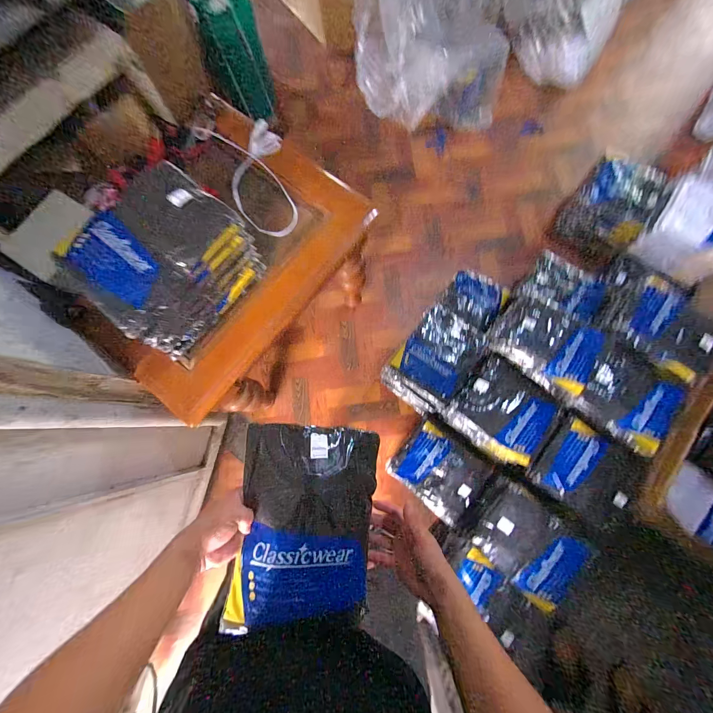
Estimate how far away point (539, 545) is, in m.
0.876
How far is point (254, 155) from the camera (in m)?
0.768
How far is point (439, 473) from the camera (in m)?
1.040
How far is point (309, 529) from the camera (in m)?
0.432
